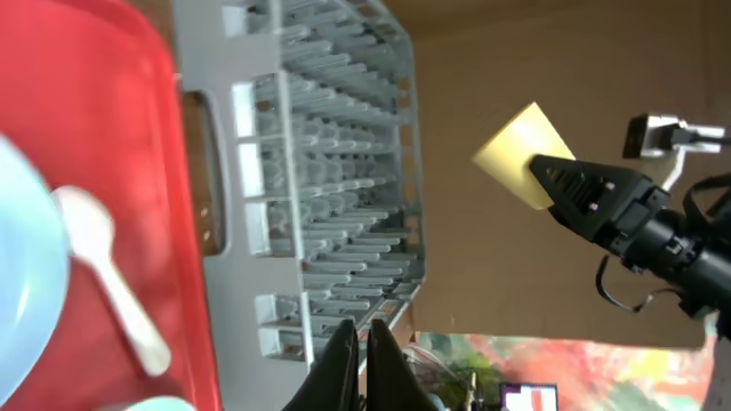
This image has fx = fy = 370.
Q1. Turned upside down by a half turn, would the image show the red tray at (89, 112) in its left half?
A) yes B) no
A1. B)

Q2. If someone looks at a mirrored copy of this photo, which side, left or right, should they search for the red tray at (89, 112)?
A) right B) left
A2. A)

